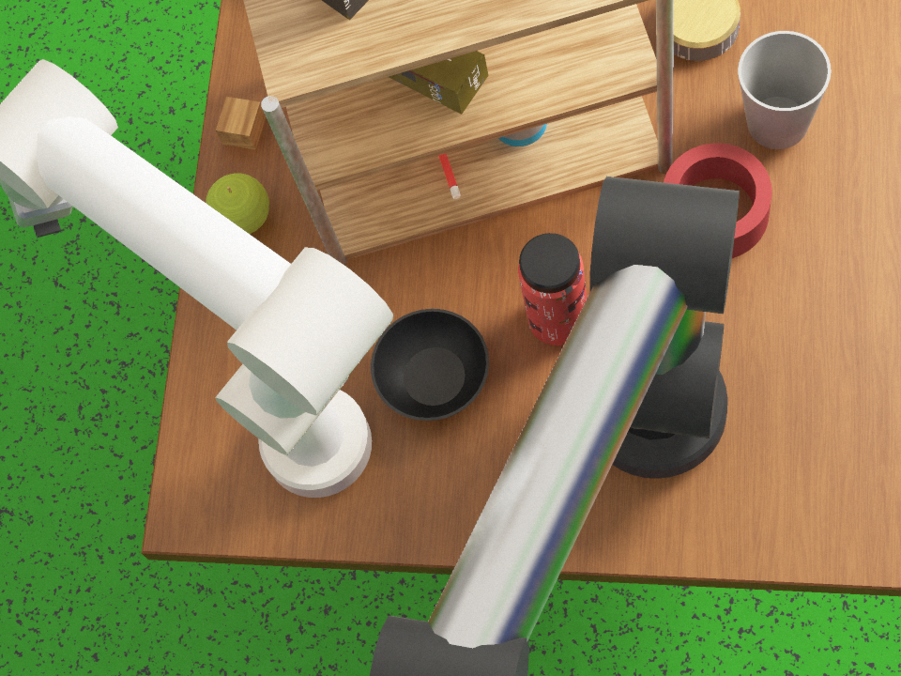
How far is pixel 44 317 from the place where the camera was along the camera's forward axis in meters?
2.466

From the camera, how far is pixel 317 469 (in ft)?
5.358

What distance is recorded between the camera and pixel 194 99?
8.431ft

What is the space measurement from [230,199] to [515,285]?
301 millimetres

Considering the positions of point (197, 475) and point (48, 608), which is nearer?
point (197, 475)

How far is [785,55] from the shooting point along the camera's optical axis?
169.5 centimetres

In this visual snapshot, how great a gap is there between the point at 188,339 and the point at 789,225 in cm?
61.8

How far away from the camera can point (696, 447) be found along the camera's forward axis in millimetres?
1597

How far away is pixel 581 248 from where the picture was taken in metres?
1.723

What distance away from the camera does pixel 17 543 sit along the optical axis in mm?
2345

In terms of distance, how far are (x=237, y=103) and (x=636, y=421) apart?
573mm

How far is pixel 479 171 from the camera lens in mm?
1755

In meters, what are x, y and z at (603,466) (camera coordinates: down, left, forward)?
(0.105, -0.125, 1.396)

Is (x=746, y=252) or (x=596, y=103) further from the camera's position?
(x=746, y=252)

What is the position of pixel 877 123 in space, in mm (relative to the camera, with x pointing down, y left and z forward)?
(-218, -434, 1734)

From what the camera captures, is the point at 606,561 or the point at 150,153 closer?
the point at 606,561

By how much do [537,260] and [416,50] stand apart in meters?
0.237
